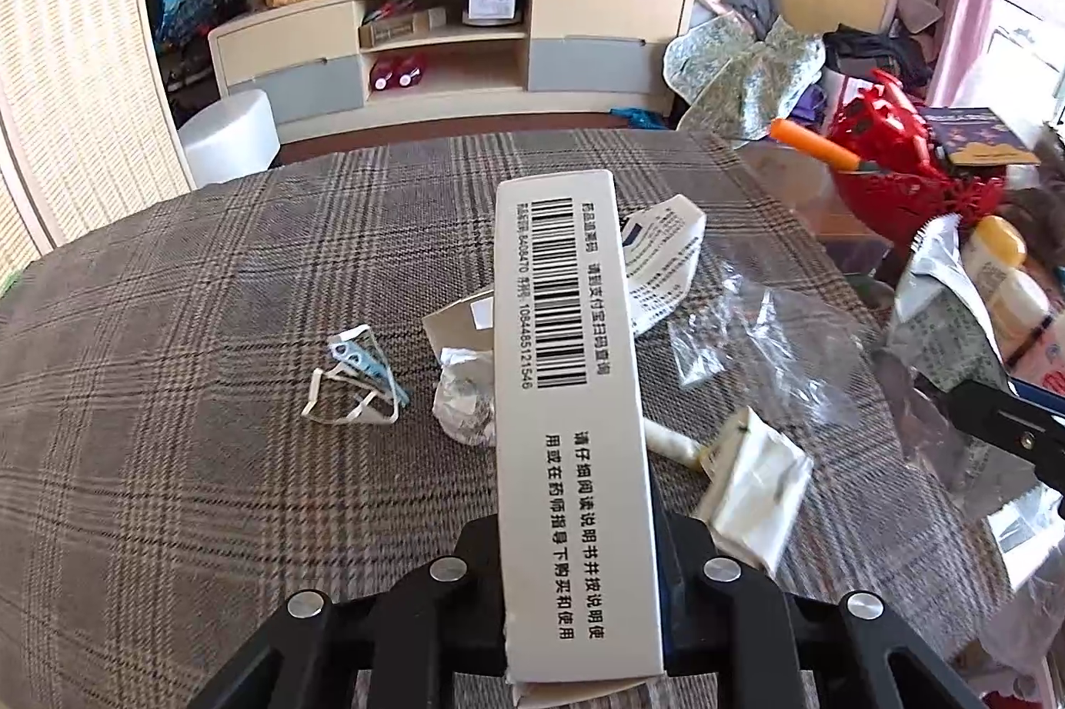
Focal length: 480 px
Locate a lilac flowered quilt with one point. can't see any lilac flowered quilt
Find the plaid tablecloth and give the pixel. (202, 367)
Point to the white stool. (229, 132)
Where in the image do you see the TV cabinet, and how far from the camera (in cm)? (449, 51), 128.9 centimeters
